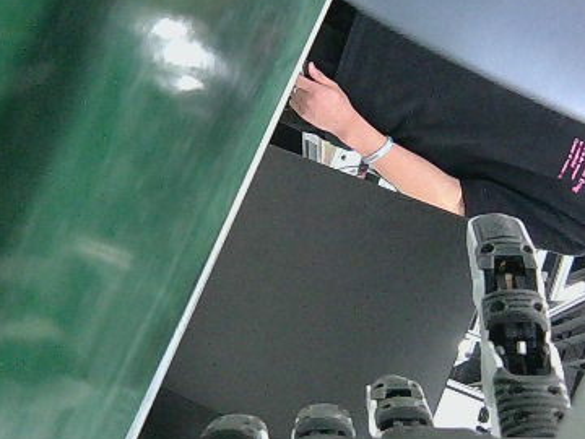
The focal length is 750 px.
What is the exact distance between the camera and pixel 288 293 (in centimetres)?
57.4

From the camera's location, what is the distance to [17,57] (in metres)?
0.069

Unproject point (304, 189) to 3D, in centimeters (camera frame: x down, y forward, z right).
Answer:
(-2.3, 57.3, 1.0)

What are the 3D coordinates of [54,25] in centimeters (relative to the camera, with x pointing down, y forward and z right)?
(-1.8, 7.3, -2.2)

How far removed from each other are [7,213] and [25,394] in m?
0.042

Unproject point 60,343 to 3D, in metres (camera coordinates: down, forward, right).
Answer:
(0.019, 0.120, -0.036)

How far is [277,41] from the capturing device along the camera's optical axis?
0.206m

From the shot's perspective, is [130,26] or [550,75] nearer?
[130,26]

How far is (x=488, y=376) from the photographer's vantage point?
18.9cm

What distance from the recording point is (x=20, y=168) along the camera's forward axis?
3.11 inches

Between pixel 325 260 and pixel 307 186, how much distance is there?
0.058 meters

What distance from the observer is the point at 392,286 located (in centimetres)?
55.4

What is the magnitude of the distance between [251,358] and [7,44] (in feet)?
1.731

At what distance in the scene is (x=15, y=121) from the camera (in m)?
0.074

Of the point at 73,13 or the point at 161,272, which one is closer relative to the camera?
the point at 73,13

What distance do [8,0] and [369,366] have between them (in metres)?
0.516

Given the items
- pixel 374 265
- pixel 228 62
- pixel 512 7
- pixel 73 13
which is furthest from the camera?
pixel 374 265

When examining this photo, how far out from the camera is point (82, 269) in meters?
0.115

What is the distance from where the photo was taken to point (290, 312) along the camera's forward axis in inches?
22.55

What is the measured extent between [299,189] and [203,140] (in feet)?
1.349

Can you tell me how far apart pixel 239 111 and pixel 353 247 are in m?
0.375

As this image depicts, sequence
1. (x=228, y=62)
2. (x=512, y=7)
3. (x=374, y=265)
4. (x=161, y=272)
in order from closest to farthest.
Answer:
(x=512, y=7)
(x=228, y=62)
(x=161, y=272)
(x=374, y=265)

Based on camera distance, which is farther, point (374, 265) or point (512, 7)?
point (374, 265)
